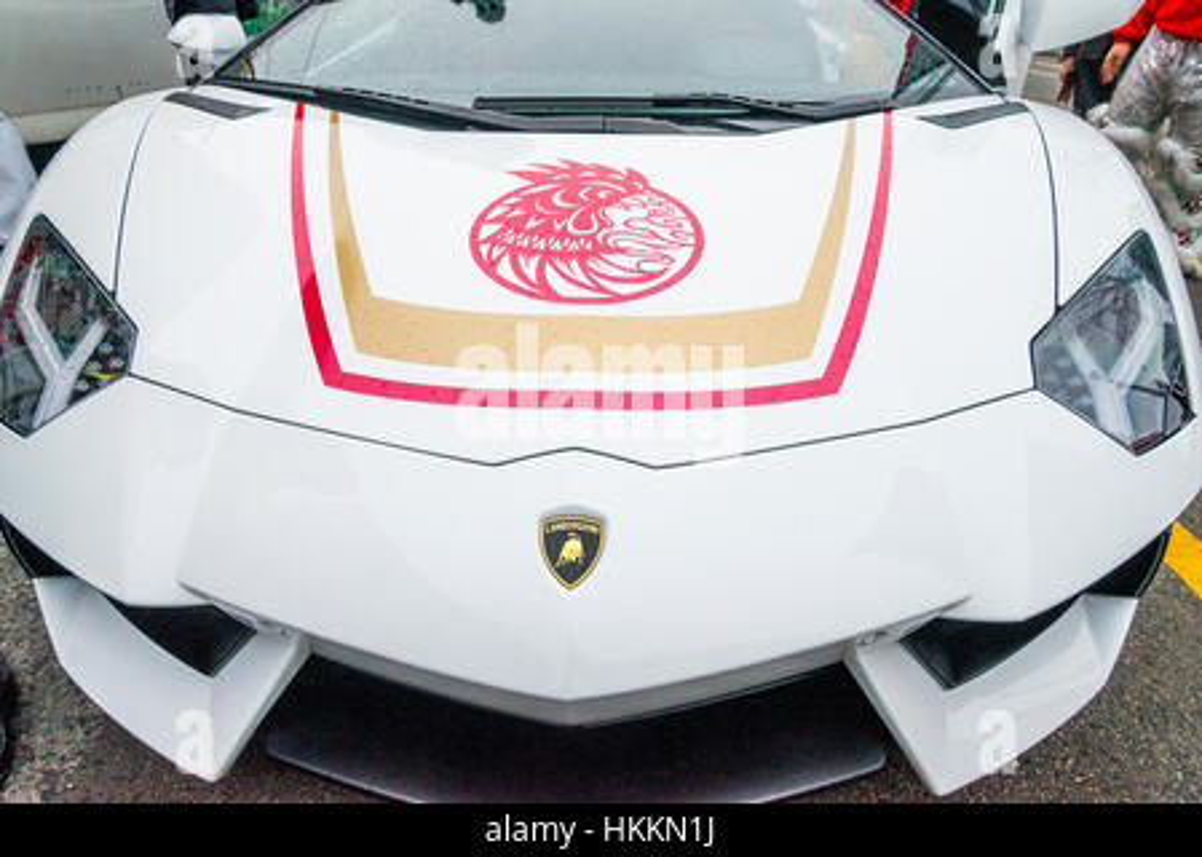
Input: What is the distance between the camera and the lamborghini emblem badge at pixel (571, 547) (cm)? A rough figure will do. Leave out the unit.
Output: 155
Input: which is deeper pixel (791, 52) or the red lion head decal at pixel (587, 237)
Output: pixel (791, 52)
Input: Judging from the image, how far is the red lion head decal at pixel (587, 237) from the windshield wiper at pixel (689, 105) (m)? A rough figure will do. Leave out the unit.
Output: 0.47
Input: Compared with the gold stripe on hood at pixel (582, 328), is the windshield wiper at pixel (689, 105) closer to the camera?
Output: no
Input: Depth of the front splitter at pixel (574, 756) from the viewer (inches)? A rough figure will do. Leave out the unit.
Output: 65
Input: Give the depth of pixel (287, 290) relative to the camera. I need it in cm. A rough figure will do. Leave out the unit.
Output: 181
